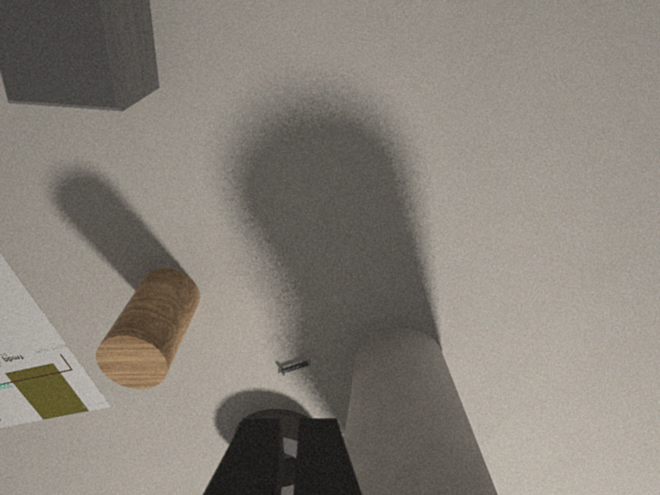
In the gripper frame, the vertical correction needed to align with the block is 6.6 centimeters up.
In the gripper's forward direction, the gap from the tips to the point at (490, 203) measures 12.1 centimeters.
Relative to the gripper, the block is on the left.
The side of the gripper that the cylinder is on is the left.
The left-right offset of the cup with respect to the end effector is 3.9 centimeters to the right.
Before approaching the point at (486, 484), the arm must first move 6.3 centimeters to the right and 7.1 centimeters down.
